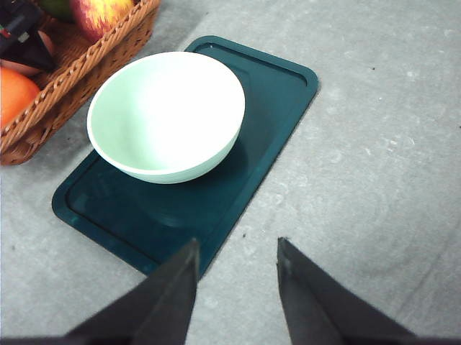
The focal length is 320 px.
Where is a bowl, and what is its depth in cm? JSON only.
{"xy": [167, 111], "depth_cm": 32.6}
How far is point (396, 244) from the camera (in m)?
0.269
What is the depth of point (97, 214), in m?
0.297
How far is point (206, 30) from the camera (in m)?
0.414
